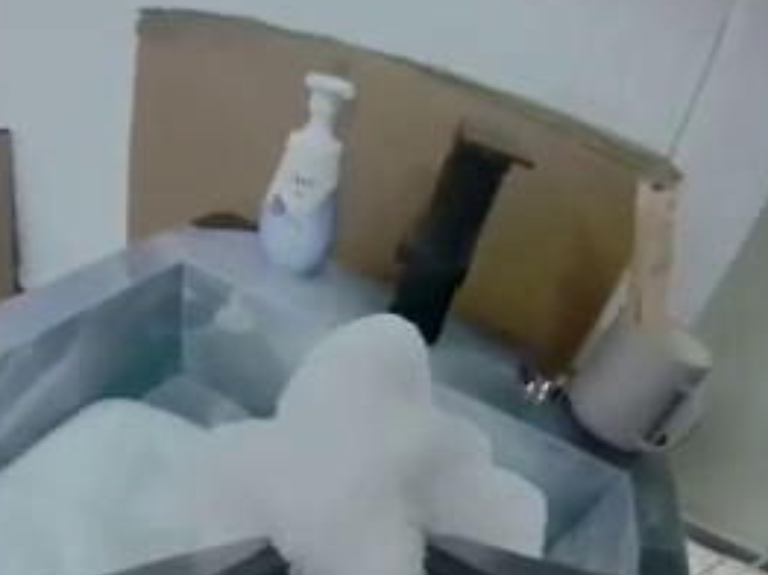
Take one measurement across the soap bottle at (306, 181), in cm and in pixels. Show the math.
Actual span ≈ 17.2 cm
Opposite edges: (285, 270), (333, 76)
Apparent span = √((333 - 285)² + (270 - 76)²) = 200 px
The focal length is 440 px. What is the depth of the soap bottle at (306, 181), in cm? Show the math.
Distance from the camera = focal length · actual span / apparent span = 440 · 17.2 / 200 = 37.8 cm
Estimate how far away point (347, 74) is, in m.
0.404
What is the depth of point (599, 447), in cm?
31.1
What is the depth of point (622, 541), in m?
0.251
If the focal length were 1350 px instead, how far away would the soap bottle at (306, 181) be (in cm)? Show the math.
Distance from the camera = focal length · actual span / apparent span = 1350 · 17.2 / 200 = 116.1 cm
